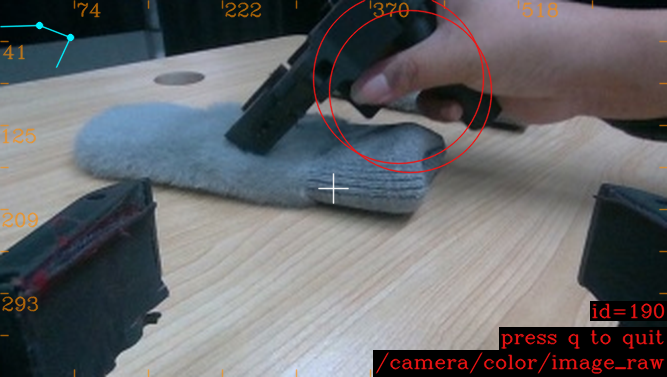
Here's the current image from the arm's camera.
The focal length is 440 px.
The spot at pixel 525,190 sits 27.1 cm from the camera.
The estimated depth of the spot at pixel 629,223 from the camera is 8.0 cm.
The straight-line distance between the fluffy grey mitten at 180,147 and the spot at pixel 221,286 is 9.9 cm.
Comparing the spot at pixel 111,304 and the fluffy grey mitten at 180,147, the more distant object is the fluffy grey mitten at 180,147.
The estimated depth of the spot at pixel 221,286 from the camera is 18.9 cm.
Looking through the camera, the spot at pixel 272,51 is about 56.0 cm away.
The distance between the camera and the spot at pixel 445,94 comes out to 25.2 cm.
